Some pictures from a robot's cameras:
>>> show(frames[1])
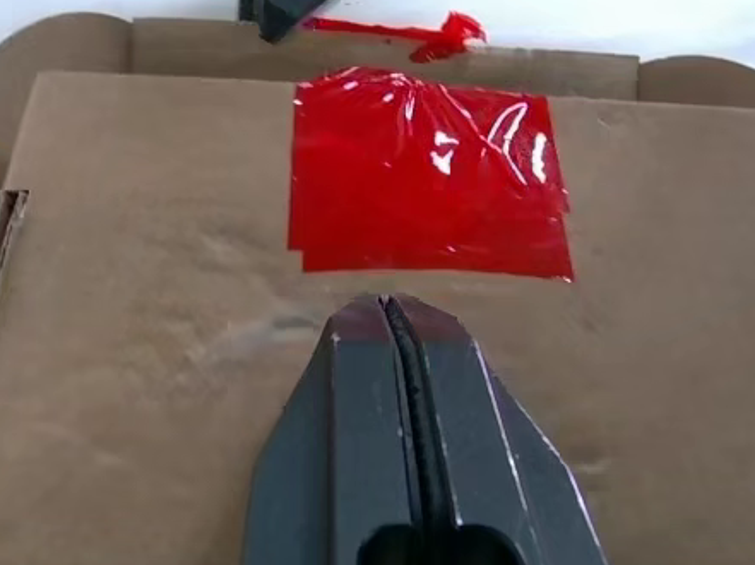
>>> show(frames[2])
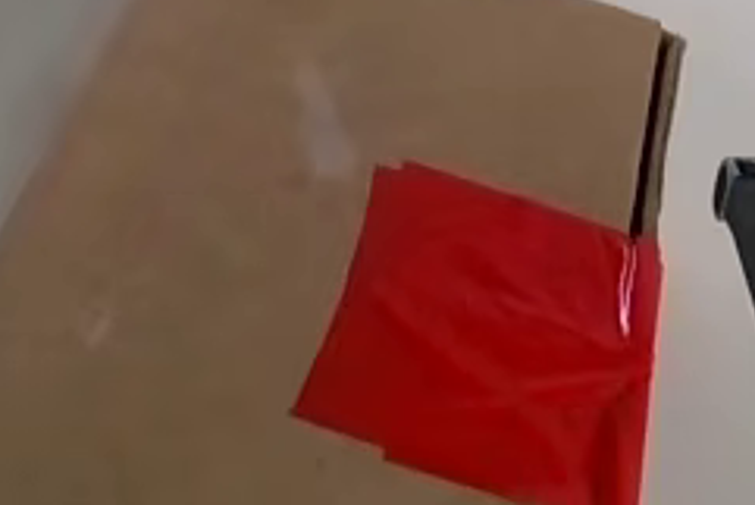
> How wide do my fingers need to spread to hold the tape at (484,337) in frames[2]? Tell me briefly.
4.3 cm or so.
